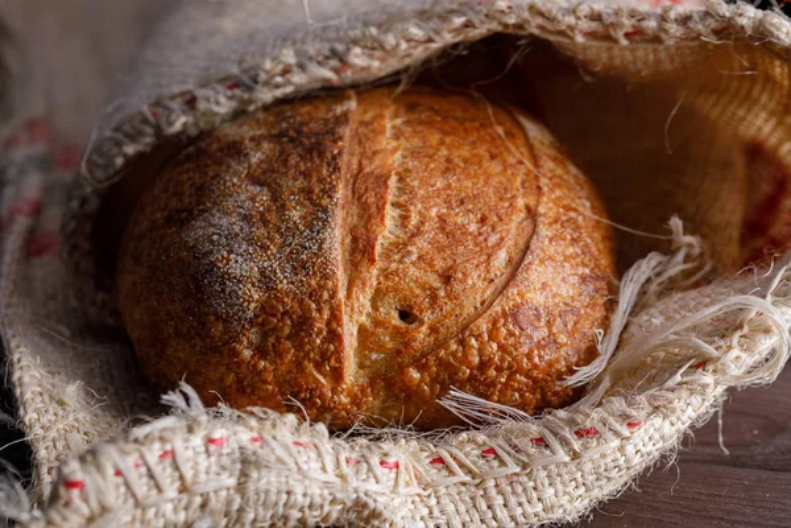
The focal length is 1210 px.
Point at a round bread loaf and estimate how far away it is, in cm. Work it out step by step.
Position in the image: (367, 259)
Opposite edges: (117, 267), (612, 255)
Size in the image = √((612 - 117)² + (267 - 255)²) = 495 px
Physical size ≈ 20.0 cm
Depth = focal length × physical size / size in the image = 1210 × 20.0 / 495 = 48.9 cm
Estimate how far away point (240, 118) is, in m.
0.54
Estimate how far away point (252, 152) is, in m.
0.52
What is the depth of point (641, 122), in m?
0.58
